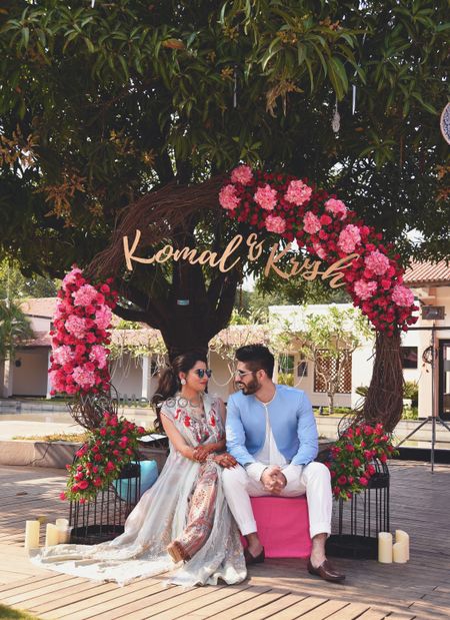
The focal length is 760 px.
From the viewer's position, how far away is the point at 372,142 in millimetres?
6773

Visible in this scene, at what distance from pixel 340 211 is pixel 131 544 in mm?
3301

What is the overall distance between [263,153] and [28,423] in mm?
12074

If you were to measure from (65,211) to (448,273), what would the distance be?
16.3m

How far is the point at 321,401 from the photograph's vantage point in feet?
107

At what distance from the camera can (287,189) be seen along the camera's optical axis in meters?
6.84

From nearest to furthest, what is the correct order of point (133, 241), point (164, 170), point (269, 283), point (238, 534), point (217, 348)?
point (238, 534)
point (133, 241)
point (164, 170)
point (269, 283)
point (217, 348)

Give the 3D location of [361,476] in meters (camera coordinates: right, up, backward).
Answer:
(1.06, -1.29, -5.91)

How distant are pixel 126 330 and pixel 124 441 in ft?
90.5

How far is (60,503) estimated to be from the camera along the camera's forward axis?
831 cm

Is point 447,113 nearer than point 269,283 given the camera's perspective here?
Yes

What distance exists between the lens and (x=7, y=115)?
824cm

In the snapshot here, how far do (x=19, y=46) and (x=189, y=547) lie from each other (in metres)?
3.76

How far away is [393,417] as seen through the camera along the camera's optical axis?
6422 mm

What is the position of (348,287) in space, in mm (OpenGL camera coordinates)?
(1094, 195, -6746)

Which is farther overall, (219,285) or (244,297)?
(244,297)

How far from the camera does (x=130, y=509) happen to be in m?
6.58

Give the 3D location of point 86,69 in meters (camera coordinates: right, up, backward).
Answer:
(-1.26, 2.19, -6.95)

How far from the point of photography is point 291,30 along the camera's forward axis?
490 cm

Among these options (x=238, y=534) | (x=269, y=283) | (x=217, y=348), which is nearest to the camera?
(x=238, y=534)

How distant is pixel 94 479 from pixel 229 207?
8.68 feet

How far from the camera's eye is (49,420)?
23344 mm

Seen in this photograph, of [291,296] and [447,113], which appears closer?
[447,113]
